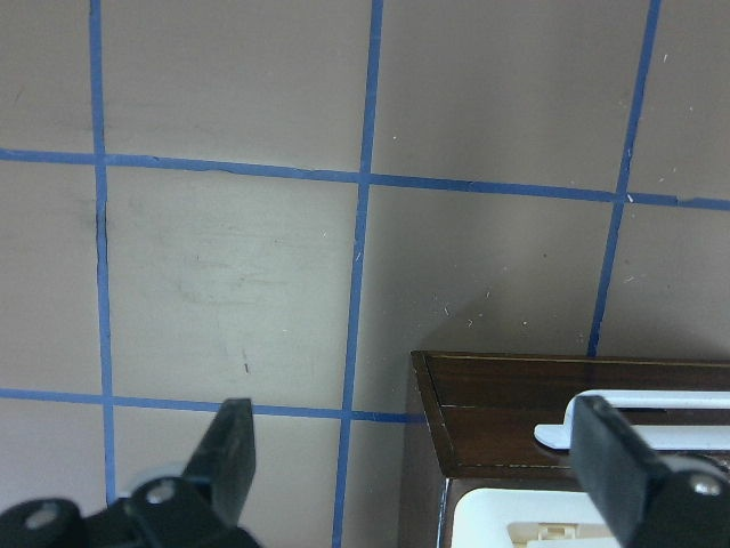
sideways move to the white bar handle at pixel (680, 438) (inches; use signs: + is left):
-8
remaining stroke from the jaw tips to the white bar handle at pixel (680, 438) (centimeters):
21
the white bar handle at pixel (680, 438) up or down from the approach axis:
down
